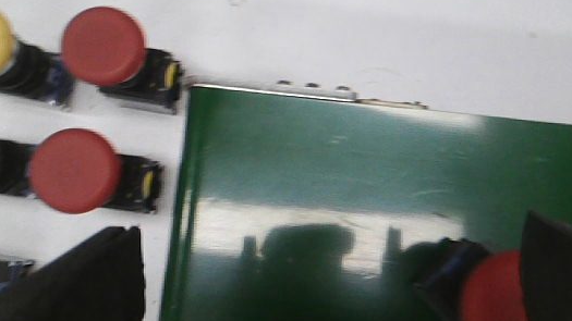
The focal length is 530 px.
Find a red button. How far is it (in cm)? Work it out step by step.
Position in the image: (74, 165)
Endpoints: (45, 141), (106, 202)
Size in the image = sqrt((106 - 45)**2 + (202 - 141)**2) = 86 px
Physical size ~ 3.8 cm
Depth = focal length * physical size / size in the image = 530 * 3.8 / 86 = 23.4 cm
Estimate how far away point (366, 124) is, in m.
0.244
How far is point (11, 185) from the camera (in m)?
0.271
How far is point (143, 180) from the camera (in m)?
0.268
